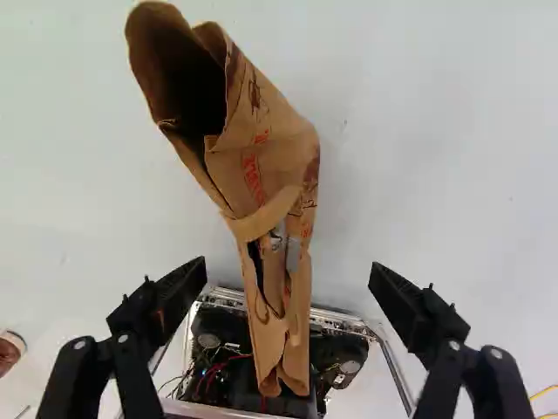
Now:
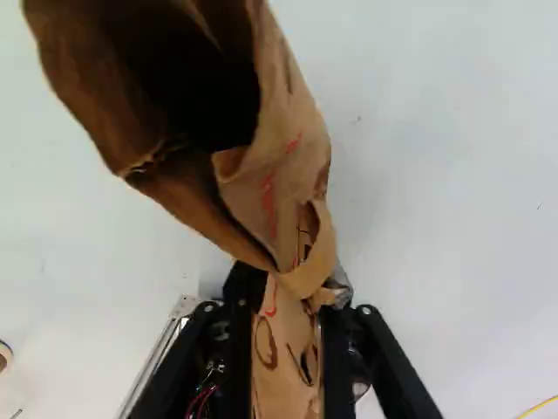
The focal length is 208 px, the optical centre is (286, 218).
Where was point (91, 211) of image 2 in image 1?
[113, 208]
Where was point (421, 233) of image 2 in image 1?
[404, 224]
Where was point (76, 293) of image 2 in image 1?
[93, 286]
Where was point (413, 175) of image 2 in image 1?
[393, 172]
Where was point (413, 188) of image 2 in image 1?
[394, 184]
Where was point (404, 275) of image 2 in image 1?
[392, 264]
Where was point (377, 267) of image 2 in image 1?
[367, 257]
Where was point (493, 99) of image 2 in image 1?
[457, 106]
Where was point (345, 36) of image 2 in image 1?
[330, 58]
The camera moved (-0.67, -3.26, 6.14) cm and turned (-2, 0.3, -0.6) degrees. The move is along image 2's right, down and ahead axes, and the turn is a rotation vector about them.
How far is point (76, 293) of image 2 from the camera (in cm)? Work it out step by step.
Match in image 1: (93, 286)
Lens distortion: too large to triangulate
Depth ≈ 57.4 cm
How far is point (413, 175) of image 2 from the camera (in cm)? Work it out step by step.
Match in image 1: (393, 172)
Lens distortion: small
Corrected for the turn = (393, 172) rotated by (2, -0.3, 0.6) degrees = (393, 166)
Disparity in x = 393 − 413 = -20 px
Pixels from centre = 393 − 286 = 107 px
Depth = (focal length × move right − pixels from centre × move ahead) / disparity = (208 × (-0.67) − 107 × 6.14) / (-20) = (-139.36 − 656.98) / (-20) = -796.34 / (-20) = 39.8 cm
